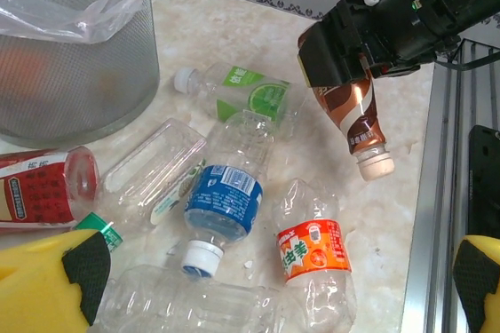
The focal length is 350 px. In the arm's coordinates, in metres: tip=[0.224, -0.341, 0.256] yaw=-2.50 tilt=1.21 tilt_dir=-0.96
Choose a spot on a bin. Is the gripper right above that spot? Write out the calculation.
Bin: pixel (71, 22)
Spot straight below the gripper: below the picture
Gap right in the picture ≈ -0.157 m
Gap up in the picture ≈ 0.199 m
Picture right, in the arm's axes = (cos(yaw), sin(yaw)) = (cos(-2.50), sin(-2.50)) = (-0.801, -0.598)
Picture up, in the arm's axes = (-sin(yaw), cos(yaw)) = (0.598, -0.801)
Move = gap right × picture right + gap up × picture up = -0.157 × (-0.801, -0.598) + 0.199 × (0.598, -0.801) = (0.245, -0.066) m
Goal = tip + move = (0.224, -0.341) + (0.245, -0.066) = (0.469, -0.407) m
Length of the move = √(0.245² + (-0.066)²) = 0.254 m
Lined up (within 0.02 m)? 0.254 ≥ 0.02, so no
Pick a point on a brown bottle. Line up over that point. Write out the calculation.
Brown bottle: pixel (361, 115)
Spot straight below the gripper: below the picture
Gap right in the picture ≈ 0.089 m
Gap up in the picture ≈ 0.191 m
Picture right, in the arm's axes = (cos(yaw), sin(yaw)) = (cos(-2.50), sin(-2.50)) = (-0.801, -0.598)
Picture up, in the arm's axes = (-sin(yaw), cos(yaw)) = (0.598, -0.801)
Move = gap right × picture right + gap up × picture up = 0.089 × (-0.801, -0.598) + 0.191 × (0.598, -0.801) = (0.043, -0.206) m
Goal = tip + move = (0.224, -0.341) + (0.043, -0.206) = (0.267, -0.547) m
Length of the move = √(0.043² + (-0.206)²) = 0.210 m
Lined up already (within 0.02 m)? 0.210 ≥ 0.02, so no
